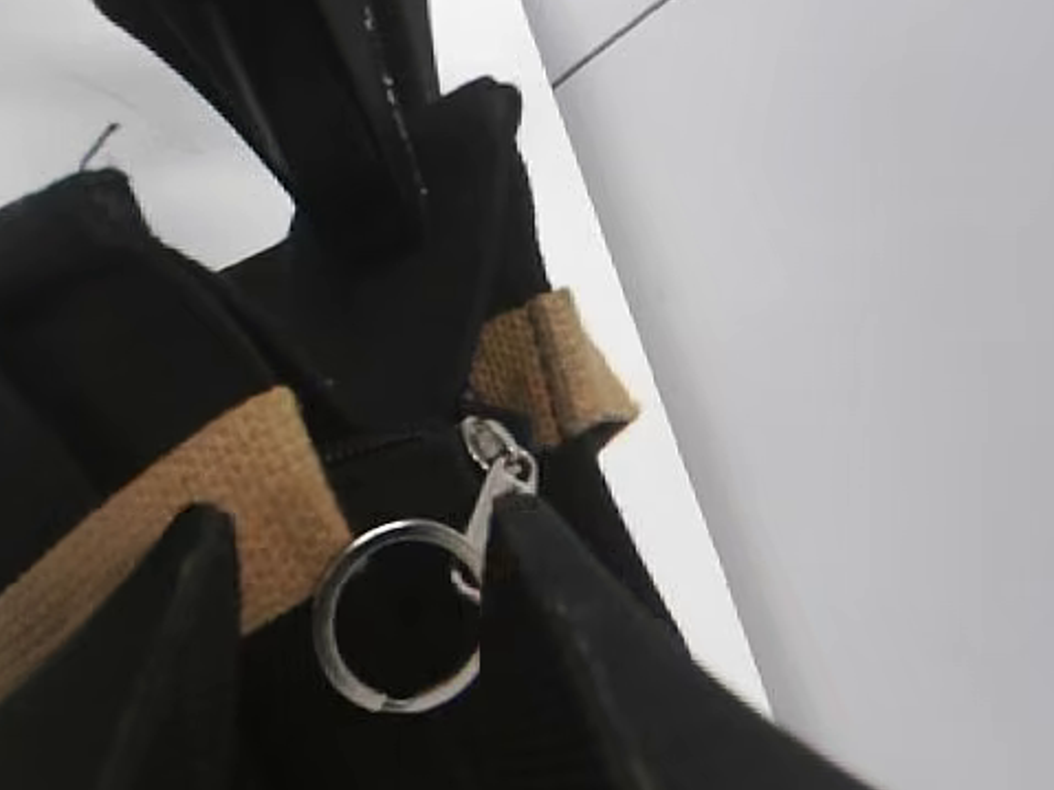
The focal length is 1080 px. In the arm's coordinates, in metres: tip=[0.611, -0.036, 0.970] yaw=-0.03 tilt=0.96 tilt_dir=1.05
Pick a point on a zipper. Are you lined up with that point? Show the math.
Zipper: pixel (397, 617)
Spot straight below the gripper: (299, 612)
Error right in the image ≈ 0.016 m
Error up in the image ≈ 0.001 m
Image right, in the arm's axes = (cos(yaw), sin(yaw)) = (cos(-0.03), sin(-0.03)) = (1.000, -0.030)
Image up, in the arm's axes = (-sin(yaw), cos(yaw)) = (0.030, 1.000)
Move = error right × image right + error up × image up = 0.016 × (1.000, -0.030) + 0.001 × (0.030, 1.000) = (0.016, 0.001) m
Target = tip + move = (0.611, -0.036) + (0.016, 0.001) = (0.627, -0.035) m
Distance to move = √(0.016² + 0.001²) = 0.016 m
Lined up (within 0.02 m)? 0.016 < 0.02, so yes
